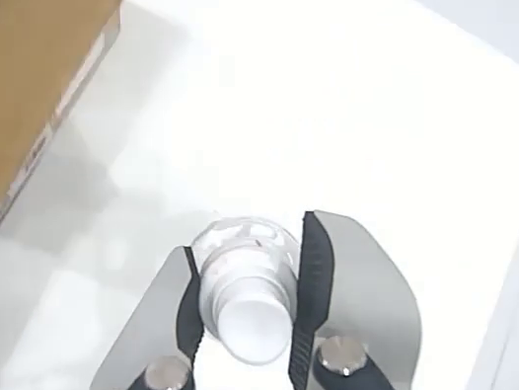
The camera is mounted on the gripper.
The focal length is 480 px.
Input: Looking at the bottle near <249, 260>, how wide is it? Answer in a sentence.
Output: Edge to edge, the bottle near <249, 260> spans 2.3 cm.
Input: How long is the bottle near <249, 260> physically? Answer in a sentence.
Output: The overall length of the bottle near <249, 260> works out to 3.5 cm.
